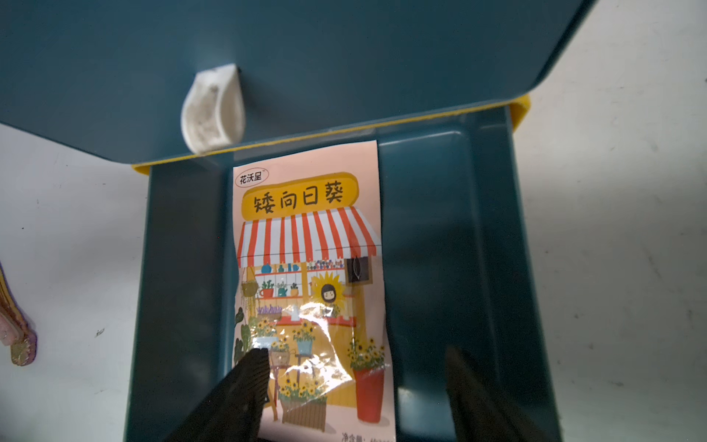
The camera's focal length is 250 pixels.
Looking at the image, how far left or right of the fingertips is the pulled-out blue drawer at (452, 267)? In m, please. Use signs: + is right.
0.058
Which direction and how far sideways to align the fingertips with the orange-yellow cartoon-shop seed bag at (309, 267)? In m, please. Positive means right.
-0.030
I want to know how far the pulled-out blue drawer at (452, 267) is from the camera. In m, please.
0.150
Tell me the along-axis distance from the gripper's tips to the orange-yellow cartoon-shop seed bag at (309, 267). In m, please.
0.072
